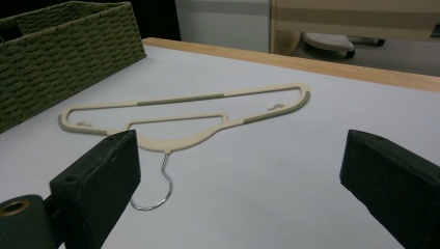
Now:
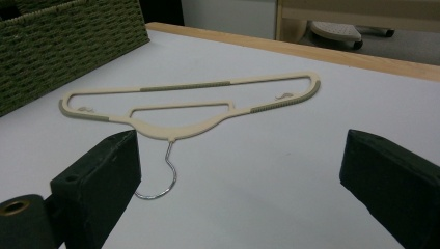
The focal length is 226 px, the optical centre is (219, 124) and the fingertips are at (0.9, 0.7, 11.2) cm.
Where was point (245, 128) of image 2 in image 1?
[238, 138]
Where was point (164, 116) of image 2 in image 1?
[160, 129]
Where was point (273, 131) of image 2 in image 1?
[265, 141]
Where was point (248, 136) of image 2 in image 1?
[241, 146]
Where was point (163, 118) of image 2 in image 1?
[159, 131]
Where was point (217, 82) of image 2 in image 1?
[211, 95]
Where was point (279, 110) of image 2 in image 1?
[271, 120]
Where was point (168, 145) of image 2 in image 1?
[164, 157]
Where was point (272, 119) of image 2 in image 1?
[264, 130]
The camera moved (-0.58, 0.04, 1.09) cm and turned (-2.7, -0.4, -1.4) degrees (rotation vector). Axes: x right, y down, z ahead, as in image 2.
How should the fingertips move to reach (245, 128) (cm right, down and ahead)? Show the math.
Match in image 1: (238, 138)
Lens distortion: small
Without the rotation = (238, 138) rotated by (2.7, 0.4, 1.4) degrees = (239, 128)
Shift in x = 239 - 245 = -6 px, too small to triangulate
Depth by eye ≈ 28.4 cm
Right of the camera = (x - centre x) · depth / focal length = (245 - 219) · 28.4 / 226 = 3.3 cm
Down from the camera = (y - centre y) · depth / focal length = (128 - 124) · 28.4 / 226 = 0.5 cm
From the fingertips = (right, down, depth) - fingertips = (3.3, 0.5, 28.4) - (0.9, 0.7, 11.2) = (2.4, -0.2, 17.2) cm
Would the fingertips close on that exact spot? no
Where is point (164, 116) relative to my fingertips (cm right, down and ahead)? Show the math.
Match in image 1: (160, 129)
Lens distortion: small
Without the rotation = (160, 129) rotated by (2.7, 0.4, 1.4) degrees = (162, 117)
Shift in x = 162 - 164 = -2 px, too small to triangulate
Depth by eye ≈ 31.7 cm
Right of the camera = (x - centre x) · depth / focal length = (164 - 219) · 31.7 / 226 = -7.7 cm
Down from the camera = (y - centre y) · depth / focal length = (116 - 124) · 31.7 / 226 = -1.1 cm
From the fingertips = (right, down, depth) - fingertips = (-7.7, -1.1, 31.7) - (0.9, 0.7, 11.2) = (-8.6, -1.8, 20.5) cm
Would the fingertips close on that exact spot? no
